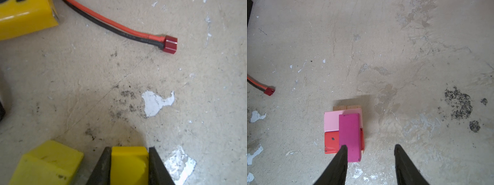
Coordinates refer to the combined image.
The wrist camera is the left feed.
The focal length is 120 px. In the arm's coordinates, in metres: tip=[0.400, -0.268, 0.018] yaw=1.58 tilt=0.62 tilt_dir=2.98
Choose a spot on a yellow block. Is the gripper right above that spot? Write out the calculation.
Yellow block: pixel (129, 170)
Going straight down, the gripper lands at: (128, 156)
Offset right in the picture ≈ -0.001 m
Offset up in the picture ≈ -0.003 m
Picture right, in the arm's axes = (cos(yaw), sin(yaw)) = (cos(1.58), sin(1.58)) = (-0.009, 1.000)
Picture up, in the arm's axes = (-sin(yaw), cos(yaw)) = (-1.000, -0.009)
Move = offset right × picture right + offset up × picture up = -0.001 × (-0.009, 1.000) + (-0.003) × (-1.000, -0.009) = (0.003, -0.001) m
Goal = tip + move = (0.400, -0.268) + (0.003, -0.001) = (0.403, -0.269) m
Length of the move = √(0.003² + (-0.001)²) = 0.003 m
Lined up (within 0.02 m)? 0.003 < 0.02, so yes
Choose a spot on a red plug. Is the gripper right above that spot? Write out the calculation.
Red plug: pixel (170, 44)
Going straight down, the gripper lands at: (128, 156)
Offset right in the picture ≈ 0.037 m
Offset up in the picture ≈ 0.086 m
Picture right, in the arm's axes = (cos(yaw), sin(yaw)) = (cos(1.58), sin(1.58)) = (-0.009, 1.000)
Picture up, in the arm's axes = (-sin(yaw), cos(yaw)) = (-1.000, -0.009)
Move = offset right × picture right + offset up × picture up = 0.037 × (-0.009, 1.000) + 0.086 × (-1.000, -0.009) = (-0.086, 0.036) m
Goal = tip + move = (0.400, -0.268) + (-0.086, 0.036) = (0.314, -0.232) m
Length of the move = √((-0.086)² + 0.036²) = 0.093 m
Lined up (within 0.02 m)? 0.093 ≥ 0.02, so no
